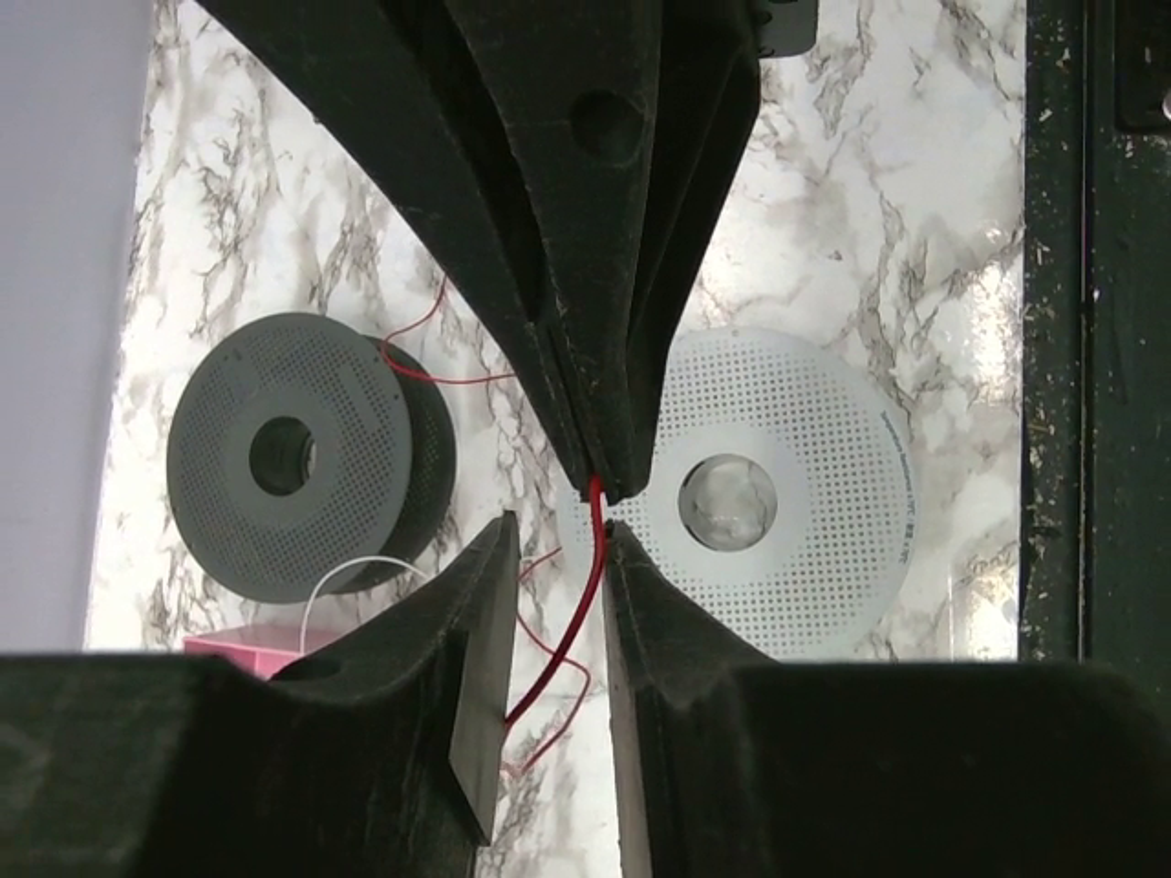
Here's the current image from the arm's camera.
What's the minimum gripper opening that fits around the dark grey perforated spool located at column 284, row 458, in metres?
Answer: Looks like 0.207 m.
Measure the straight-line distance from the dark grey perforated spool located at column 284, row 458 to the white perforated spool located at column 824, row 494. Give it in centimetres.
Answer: About 37.8 cm.
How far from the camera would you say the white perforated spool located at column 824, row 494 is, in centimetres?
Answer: 38.8 cm from the camera.
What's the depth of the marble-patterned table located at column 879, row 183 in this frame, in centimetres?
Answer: Close to 45.7 cm.
